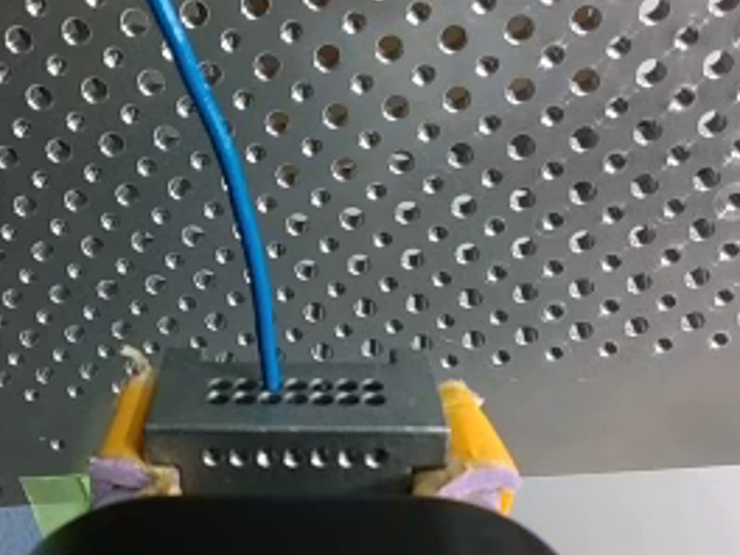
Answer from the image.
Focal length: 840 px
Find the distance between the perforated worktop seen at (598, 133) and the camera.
0.291 meters
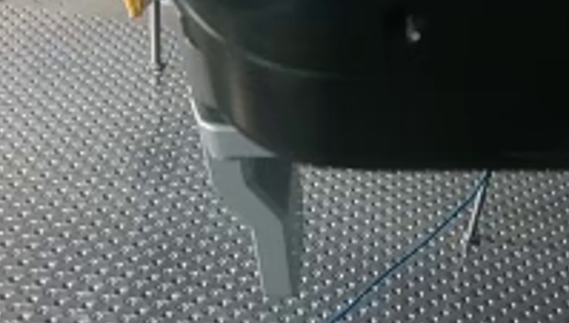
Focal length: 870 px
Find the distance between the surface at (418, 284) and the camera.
0.729 meters
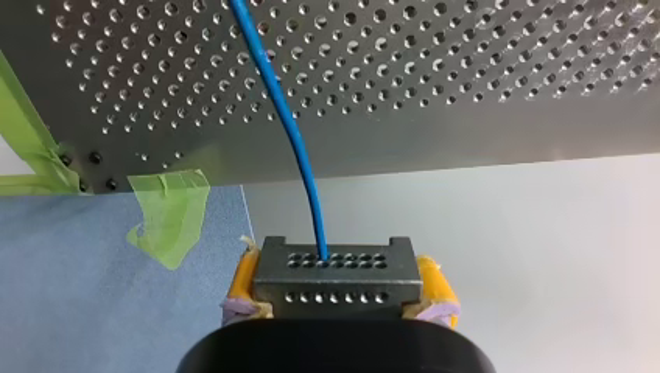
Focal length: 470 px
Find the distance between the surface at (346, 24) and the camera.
0.324 meters
